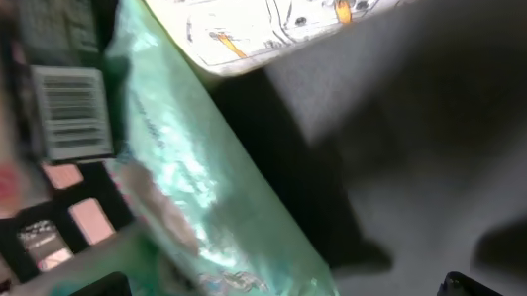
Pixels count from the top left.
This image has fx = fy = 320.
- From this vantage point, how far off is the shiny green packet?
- 103 mm.
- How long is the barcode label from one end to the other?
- 32 mm.
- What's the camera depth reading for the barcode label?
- 110 mm.
